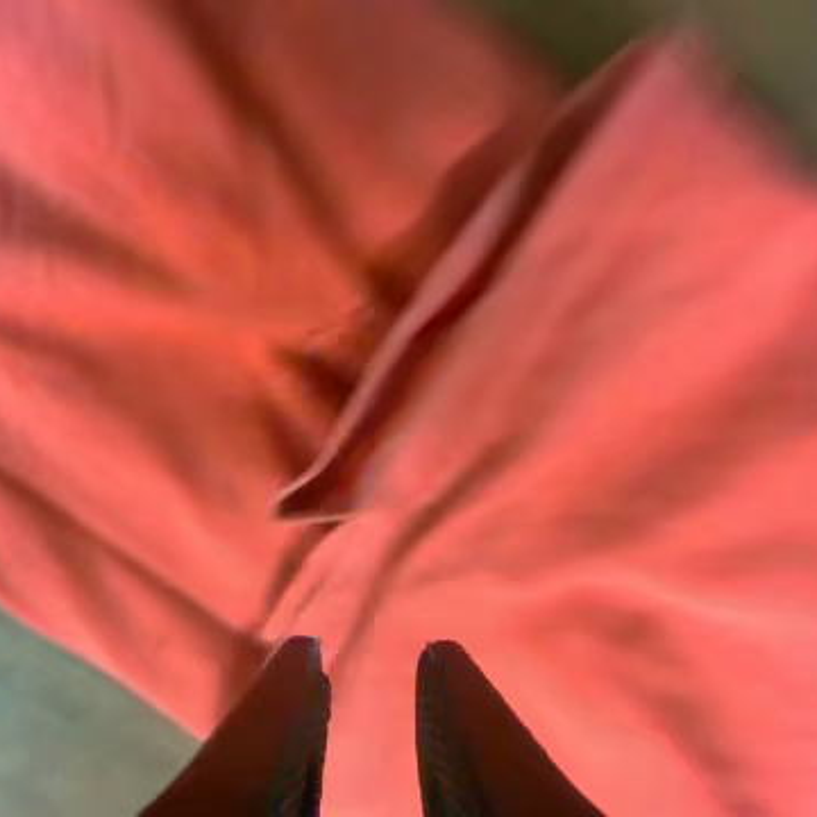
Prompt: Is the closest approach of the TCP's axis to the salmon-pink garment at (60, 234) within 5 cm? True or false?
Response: false

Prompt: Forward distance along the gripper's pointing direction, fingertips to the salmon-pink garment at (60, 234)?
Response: 130 mm

